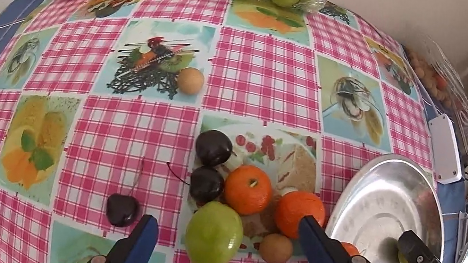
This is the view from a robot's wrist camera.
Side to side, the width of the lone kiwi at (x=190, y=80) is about 25 millimetres.
